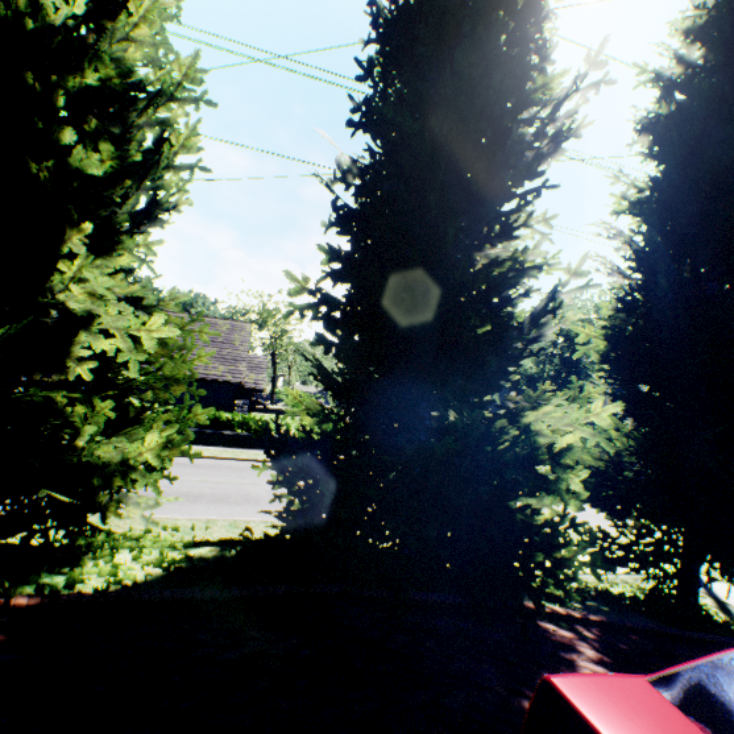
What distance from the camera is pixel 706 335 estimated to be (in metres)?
7.02

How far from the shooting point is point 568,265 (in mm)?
5225

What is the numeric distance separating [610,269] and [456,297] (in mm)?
5875

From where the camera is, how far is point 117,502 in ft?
14.2

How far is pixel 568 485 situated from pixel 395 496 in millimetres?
2660

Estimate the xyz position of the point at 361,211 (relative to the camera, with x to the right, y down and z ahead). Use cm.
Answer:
(-8, -245, 678)

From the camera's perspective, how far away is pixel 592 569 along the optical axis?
475 cm

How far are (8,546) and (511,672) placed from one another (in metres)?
5.23

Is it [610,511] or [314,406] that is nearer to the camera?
[314,406]

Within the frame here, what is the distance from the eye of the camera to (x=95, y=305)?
14.5 ft

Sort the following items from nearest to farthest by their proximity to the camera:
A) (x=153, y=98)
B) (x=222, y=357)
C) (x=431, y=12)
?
(x=153, y=98), (x=431, y=12), (x=222, y=357)

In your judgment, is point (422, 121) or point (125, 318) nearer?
point (125, 318)

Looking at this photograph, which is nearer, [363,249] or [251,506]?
[363,249]

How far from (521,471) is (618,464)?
5018 mm

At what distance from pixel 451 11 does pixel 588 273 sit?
366 cm

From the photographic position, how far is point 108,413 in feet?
12.8

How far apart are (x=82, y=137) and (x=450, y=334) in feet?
14.8

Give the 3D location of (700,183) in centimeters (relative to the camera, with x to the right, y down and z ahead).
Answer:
(556, -303, 720)

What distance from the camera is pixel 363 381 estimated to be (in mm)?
5574

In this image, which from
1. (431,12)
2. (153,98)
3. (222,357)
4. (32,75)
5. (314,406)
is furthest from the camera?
(222,357)

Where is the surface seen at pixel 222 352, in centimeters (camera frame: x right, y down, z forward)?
(-915, -86, 2658)

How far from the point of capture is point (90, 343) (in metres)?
4.88

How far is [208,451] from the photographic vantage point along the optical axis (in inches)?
766
